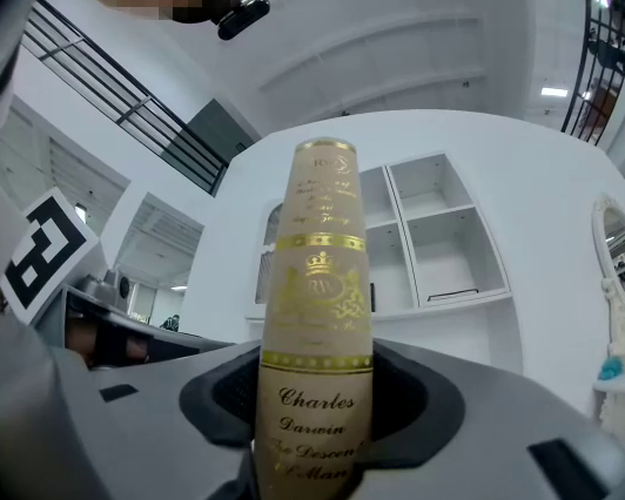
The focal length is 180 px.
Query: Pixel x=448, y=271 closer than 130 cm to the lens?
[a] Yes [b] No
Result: a
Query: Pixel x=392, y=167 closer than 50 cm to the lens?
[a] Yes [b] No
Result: b
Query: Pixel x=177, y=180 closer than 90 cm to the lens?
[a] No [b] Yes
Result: a
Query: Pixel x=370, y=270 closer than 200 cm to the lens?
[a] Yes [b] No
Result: a
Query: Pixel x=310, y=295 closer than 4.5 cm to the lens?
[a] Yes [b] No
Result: b
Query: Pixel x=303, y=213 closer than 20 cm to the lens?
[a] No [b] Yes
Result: b
